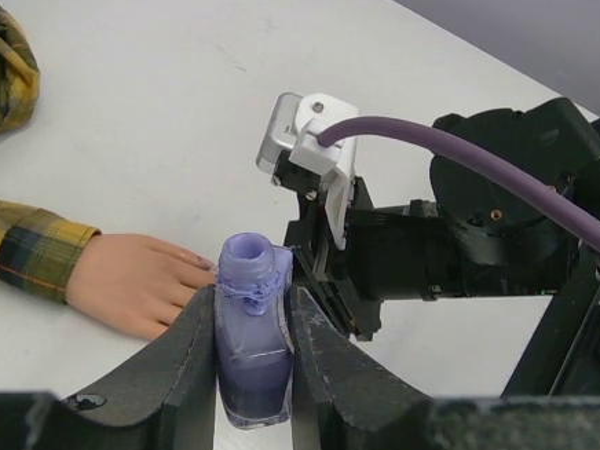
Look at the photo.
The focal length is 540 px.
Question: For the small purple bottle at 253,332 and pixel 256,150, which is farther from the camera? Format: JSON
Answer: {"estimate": "pixel 256,150"}

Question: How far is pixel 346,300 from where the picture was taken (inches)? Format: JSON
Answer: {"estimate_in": 12.3}

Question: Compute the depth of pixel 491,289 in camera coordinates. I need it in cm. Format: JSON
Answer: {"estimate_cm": 29.5}

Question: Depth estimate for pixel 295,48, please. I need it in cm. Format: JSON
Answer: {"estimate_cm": 67.7}

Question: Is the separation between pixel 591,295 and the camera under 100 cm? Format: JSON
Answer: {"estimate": true}

